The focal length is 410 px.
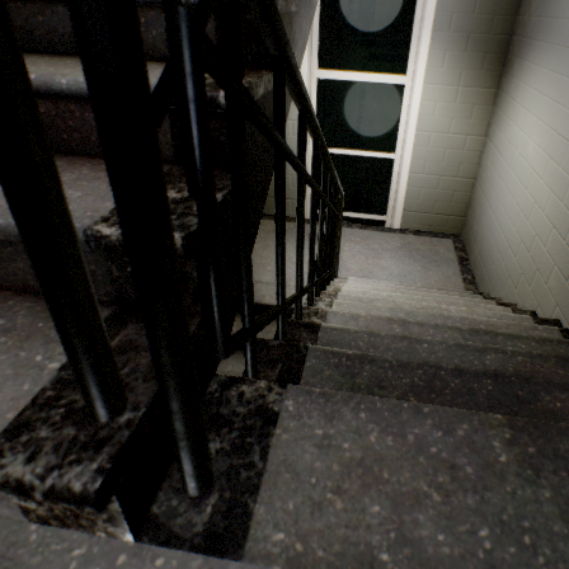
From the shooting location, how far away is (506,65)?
3.70 metres

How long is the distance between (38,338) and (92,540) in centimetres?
32

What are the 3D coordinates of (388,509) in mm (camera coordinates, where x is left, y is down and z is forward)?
(-169, 356, 667)

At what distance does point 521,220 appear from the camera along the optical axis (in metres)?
3.02

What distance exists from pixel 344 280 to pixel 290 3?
2.65 meters

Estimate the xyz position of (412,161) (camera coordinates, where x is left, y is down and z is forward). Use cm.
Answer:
(-152, -145, 456)

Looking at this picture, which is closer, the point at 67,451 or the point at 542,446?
the point at 67,451

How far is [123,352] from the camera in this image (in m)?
0.71

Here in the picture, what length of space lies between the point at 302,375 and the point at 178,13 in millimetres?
890

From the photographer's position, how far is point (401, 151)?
463 centimetres

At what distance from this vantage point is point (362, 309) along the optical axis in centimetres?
216

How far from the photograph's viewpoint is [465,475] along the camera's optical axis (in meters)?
0.70

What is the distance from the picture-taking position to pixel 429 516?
0.66 meters

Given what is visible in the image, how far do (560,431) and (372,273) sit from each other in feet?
11.6

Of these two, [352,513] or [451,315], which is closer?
[352,513]

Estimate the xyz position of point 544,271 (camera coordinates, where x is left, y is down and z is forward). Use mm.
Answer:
(-1746, -92, 2560)

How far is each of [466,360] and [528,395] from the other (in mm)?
341

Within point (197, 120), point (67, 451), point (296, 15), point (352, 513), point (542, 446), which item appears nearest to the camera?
point (197, 120)

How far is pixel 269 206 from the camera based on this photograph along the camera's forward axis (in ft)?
17.5

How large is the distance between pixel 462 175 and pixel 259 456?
461 cm

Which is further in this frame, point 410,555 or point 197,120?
point 410,555

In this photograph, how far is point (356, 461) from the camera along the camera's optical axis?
733mm

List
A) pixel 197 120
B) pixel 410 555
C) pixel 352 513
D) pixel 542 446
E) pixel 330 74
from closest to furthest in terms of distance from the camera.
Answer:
pixel 197 120, pixel 410 555, pixel 352 513, pixel 542 446, pixel 330 74
